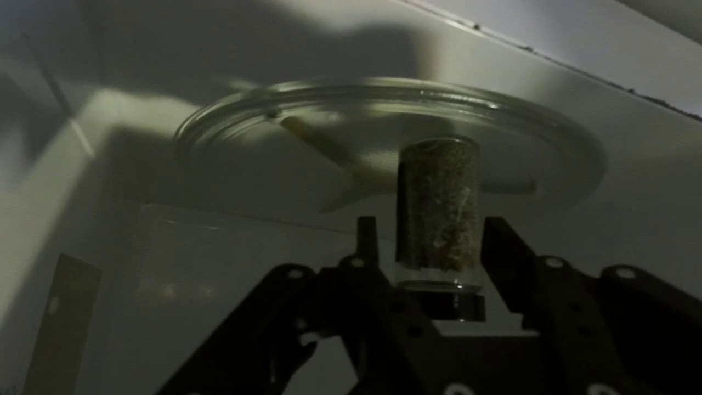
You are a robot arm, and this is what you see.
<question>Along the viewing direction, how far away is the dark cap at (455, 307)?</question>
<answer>Approximately 190 millimetres.</answer>
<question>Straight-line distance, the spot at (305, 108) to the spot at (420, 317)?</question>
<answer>approx 125 millimetres</answer>
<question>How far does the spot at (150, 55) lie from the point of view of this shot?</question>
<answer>It's about 160 millimetres away.</answer>
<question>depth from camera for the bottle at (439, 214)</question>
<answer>It's roughly 207 millimetres from the lens.</answer>
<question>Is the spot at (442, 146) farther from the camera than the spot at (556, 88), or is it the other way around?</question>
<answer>Farther: the spot at (442, 146)</answer>
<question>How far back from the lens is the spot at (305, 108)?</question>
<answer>The camera is 189 millimetres from the spot at (305, 108).</answer>
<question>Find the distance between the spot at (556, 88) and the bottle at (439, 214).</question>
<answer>About 79 millimetres apart.</answer>
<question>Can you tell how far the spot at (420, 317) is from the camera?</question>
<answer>The camera is 93 millimetres from the spot at (420, 317).</answer>
